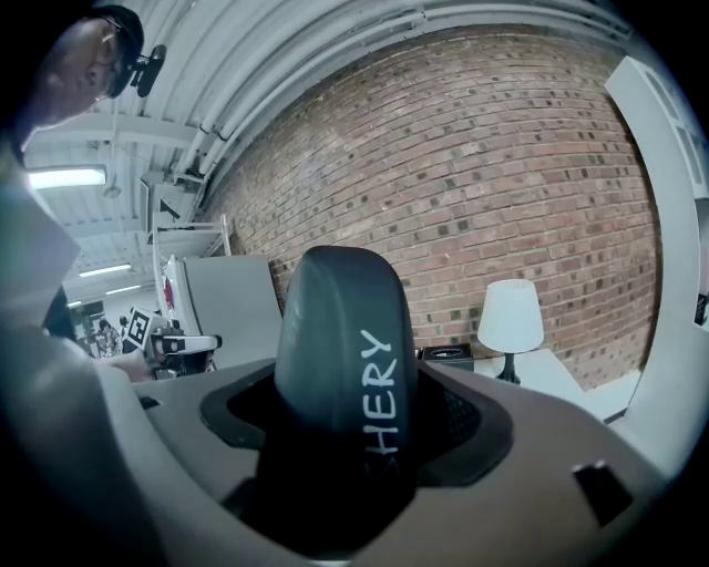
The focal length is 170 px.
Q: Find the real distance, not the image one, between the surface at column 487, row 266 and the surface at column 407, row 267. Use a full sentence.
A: The surface at column 487, row 266 and the surface at column 407, row 267 sit about 33.4 cm from each other.
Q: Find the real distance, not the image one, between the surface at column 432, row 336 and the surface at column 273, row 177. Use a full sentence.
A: The surface at column 432, row 336 and the surface at column 273, row 177 sit about 137.8 cm from each other.
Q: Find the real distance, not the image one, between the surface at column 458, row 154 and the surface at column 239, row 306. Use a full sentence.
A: The surface at column 458, row 154 and the surface at column 239, row 306 sit about 128.3 cm from each other.
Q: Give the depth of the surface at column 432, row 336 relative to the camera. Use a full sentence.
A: Along the camera's viewing axis, the surface at column 432, row 336 is 69.9 cm out.
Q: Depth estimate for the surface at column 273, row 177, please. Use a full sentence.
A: Looking through the camera, the surface at column 273, row 177 is about 99.8 cm away.
